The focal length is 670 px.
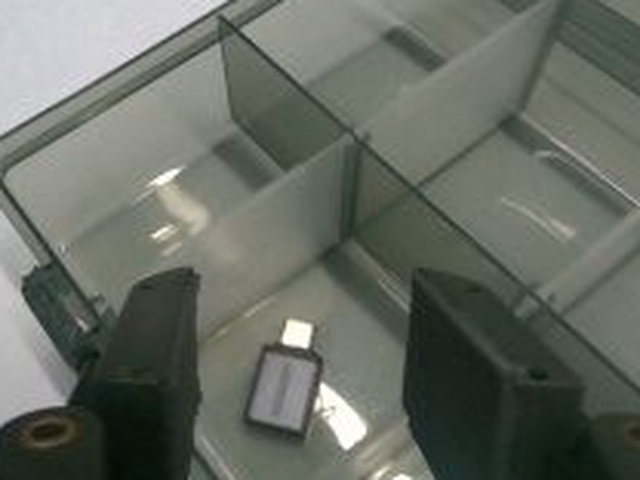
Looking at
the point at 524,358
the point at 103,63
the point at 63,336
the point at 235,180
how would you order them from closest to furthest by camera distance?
the point at 524,358 → the point at 63,336 → the point at 235,180 → the point at 103,63

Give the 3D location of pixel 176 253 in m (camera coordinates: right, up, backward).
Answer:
(-0.028, -0.003, -0.128)

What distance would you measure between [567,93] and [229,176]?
98mm

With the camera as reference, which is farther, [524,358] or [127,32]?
[127,32]

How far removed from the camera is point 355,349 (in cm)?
16.1

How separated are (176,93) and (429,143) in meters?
0.063

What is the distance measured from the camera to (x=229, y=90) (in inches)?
7.07

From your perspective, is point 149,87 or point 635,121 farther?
point 635,121

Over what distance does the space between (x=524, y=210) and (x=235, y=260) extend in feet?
0.266

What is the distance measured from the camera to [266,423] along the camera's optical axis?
0.146 m

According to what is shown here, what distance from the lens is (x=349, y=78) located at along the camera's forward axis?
0.204m

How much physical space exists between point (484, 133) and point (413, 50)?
1.50 inches

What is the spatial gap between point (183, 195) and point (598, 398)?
11.6 centimetres

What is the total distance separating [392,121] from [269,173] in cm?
4.8

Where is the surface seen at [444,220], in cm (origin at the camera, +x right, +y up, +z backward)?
(2.3, 0.4, -13.2)

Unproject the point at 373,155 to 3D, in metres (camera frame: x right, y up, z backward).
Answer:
(0.010, 0.017, -0.139)

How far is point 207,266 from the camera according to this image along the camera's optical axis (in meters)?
0.137

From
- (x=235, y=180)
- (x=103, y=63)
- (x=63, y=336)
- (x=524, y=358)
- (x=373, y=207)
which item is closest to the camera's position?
(x=524, y=358)

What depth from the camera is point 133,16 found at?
219mm

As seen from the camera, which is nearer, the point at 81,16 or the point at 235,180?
the point at 235,180

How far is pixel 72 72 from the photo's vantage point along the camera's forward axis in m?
0.207

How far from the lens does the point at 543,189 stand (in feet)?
0.604

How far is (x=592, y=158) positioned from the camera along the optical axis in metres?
0.189
